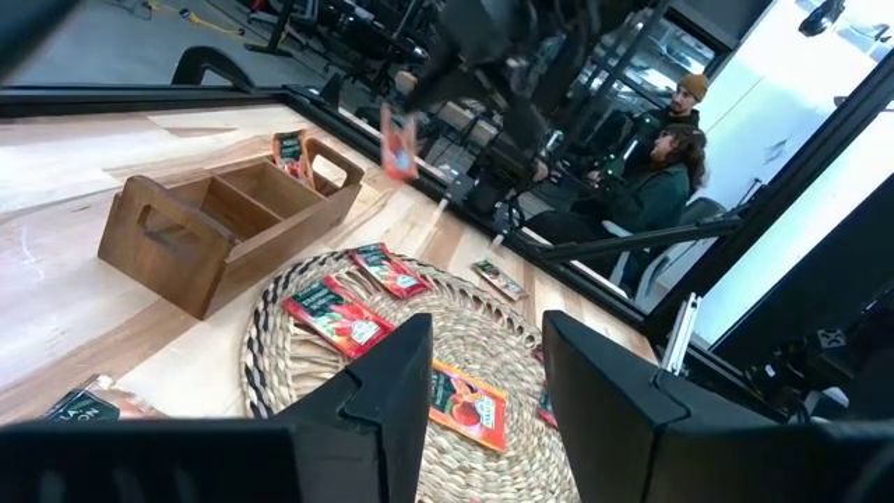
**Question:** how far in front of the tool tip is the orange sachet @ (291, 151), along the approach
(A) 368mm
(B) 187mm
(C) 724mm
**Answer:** (A) 368mm

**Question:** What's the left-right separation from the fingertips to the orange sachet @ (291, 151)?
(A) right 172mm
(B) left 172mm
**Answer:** (B) left 172mm

